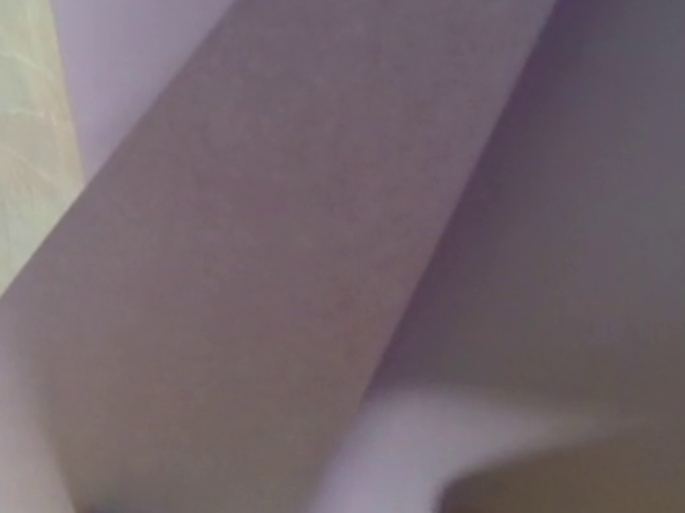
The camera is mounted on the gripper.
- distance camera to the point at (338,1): 0.07 m
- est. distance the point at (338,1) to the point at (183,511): 0.06 m
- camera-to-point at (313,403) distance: 0.09 m
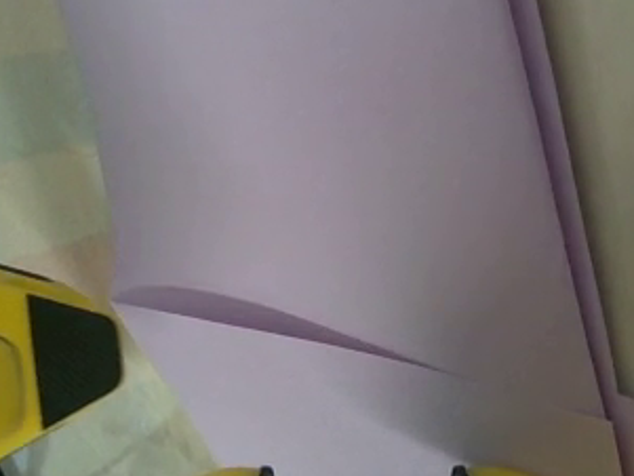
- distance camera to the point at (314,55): 0.10 m
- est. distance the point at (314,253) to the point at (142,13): 0.06 m
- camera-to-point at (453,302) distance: 0.09 m
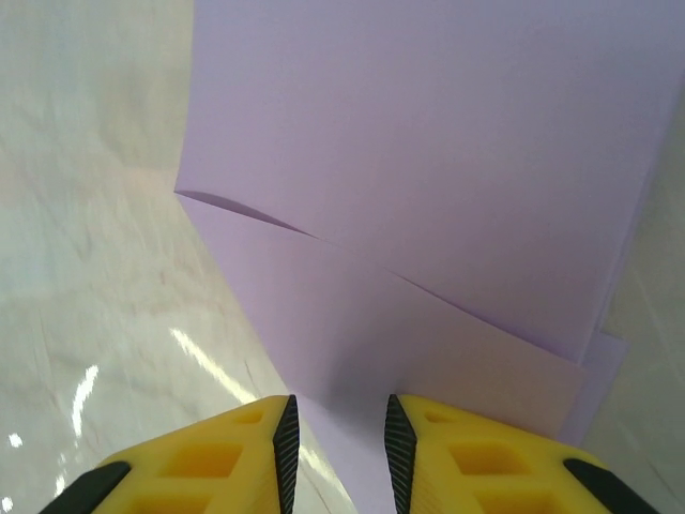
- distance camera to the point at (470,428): 0.07 m
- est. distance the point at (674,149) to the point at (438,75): 0.04 m
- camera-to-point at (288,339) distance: 0.10 m
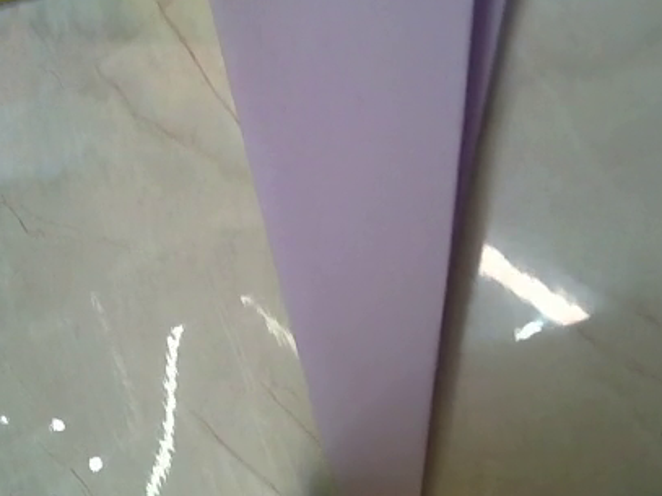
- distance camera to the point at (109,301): 0.12 m
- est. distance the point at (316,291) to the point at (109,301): 0.06 m
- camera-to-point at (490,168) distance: 0.06 m
